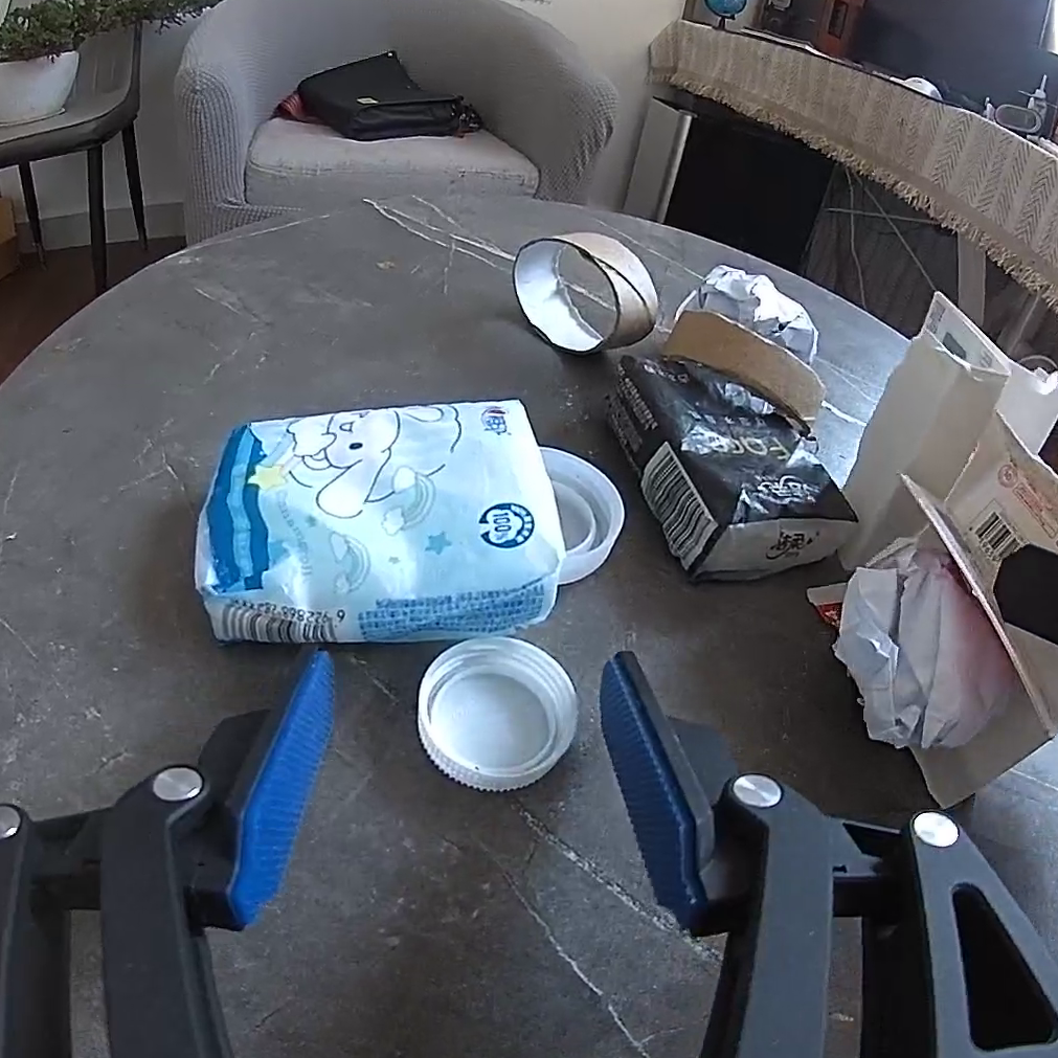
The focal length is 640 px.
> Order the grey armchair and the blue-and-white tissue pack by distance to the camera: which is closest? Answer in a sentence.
Of the grey armchair and the blue-and-white tissue pack, the shallower in depth is the blue-and-white tissue pack.
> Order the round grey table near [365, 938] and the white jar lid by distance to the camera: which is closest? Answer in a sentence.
Of the round grey table and the white jar lid, the shallower in depth is the round grey table.
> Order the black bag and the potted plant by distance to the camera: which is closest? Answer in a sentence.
Of the black bag and the potted plant, the shallower in depth is the black bag.
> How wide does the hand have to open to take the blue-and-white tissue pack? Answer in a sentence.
Edge to edge, the blue-and-white tissue pack spans 7.6 cm.
